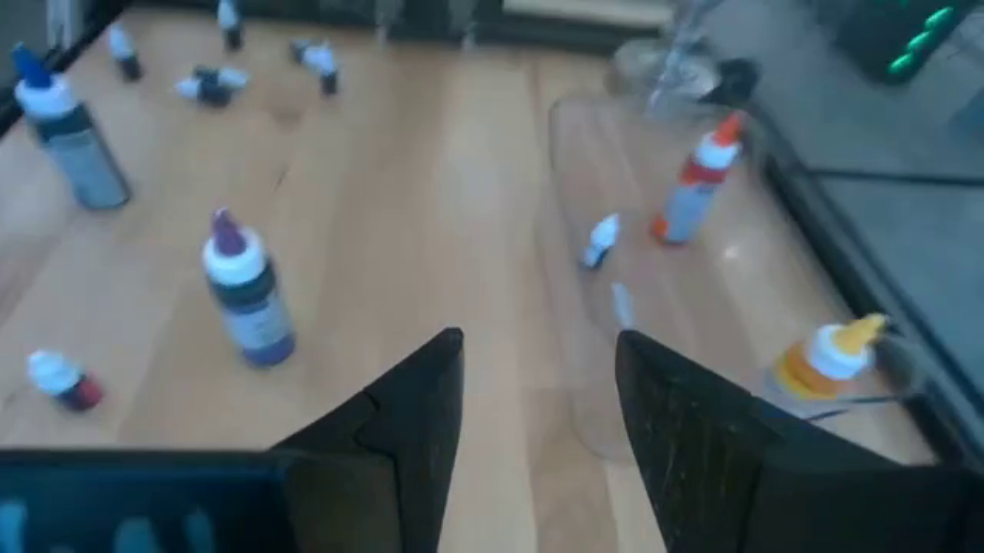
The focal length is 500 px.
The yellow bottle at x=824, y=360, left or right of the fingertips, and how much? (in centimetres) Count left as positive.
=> -16.7
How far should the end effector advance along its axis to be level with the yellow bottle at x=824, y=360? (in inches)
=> 5.3
